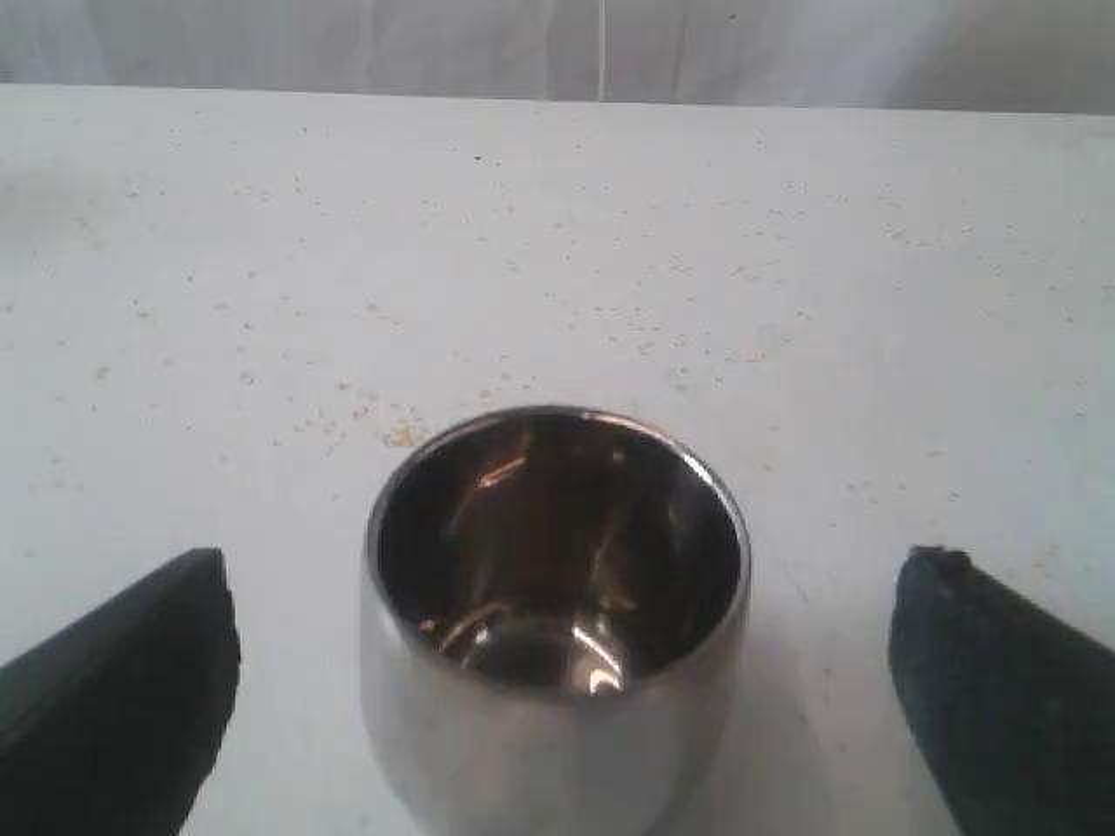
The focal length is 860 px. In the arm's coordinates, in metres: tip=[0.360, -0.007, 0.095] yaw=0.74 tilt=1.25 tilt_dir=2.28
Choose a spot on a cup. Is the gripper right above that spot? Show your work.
Cup: pixel (558, 612)
Going straight down, the gripper lands at: (547, 709)
Offset right in the image ~ 0.007 m
Offset up in the image ~ 0.052 m
Image right, in the arm's axes = (cos(yaw), sin(yaw)) = (cos(0.74), sin(0.74)) = (0.738, 0.674)
Image up, in the arm's axes = (-sin(yaw), cos(yaw)) = (-0.674, 0.738)
Move = offset right * image right + offset up * image up = 0.007 * (0.738, 0.674) + 0.052 * (-0.674, 0.738) = (-0.030, 0.043) m
Target = tip + move = (0.360, -0.007) + (-0.030, 0.043) = (0.330, 0.036) m
Distance to move = sqrt((-0.030)**2 + 0.043**2) = 0.052 m
Lined up (within 0.02 m)? 0.052 >= 0.02, so no
